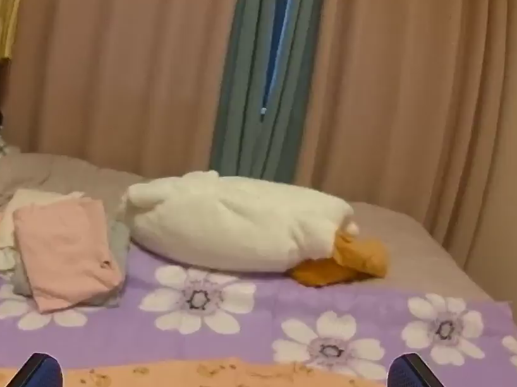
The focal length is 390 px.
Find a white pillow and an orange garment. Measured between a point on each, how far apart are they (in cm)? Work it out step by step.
White pillow: at (203, 218), depth ≈ 79.7 cm
Orange garment: at (354, 257), depth ≈ 83.0 cm
Offset in the image plane ≈ 34.1 cm
Depth offset = 83.0 - 79.7 = 3.3 cm
Total distance = √(offset in the image plane² + depth offset²) = √(34.1² + 3.3²) = 34.3 cm
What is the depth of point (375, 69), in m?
1.351
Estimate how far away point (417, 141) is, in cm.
143.6
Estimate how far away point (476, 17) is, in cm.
121.5
